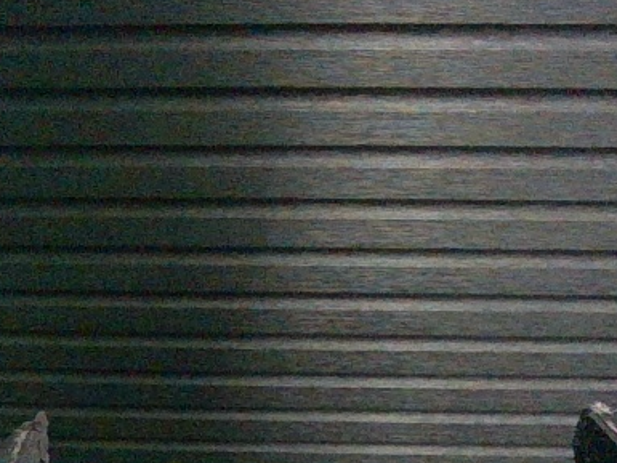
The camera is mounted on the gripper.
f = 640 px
* **lens-to-point <76, 152> distance:** 26.0 cm.
* **measured depth of point <183, 359>:** 30.7 cm.
* **point <76, 152> / point <614, 406> distance:** 28.7 cm.
* **point <560, 287> camera distance:** 30.2 cm.
* **further back: point <294, 289> or point <406, 31>:** Point <294, 289>.
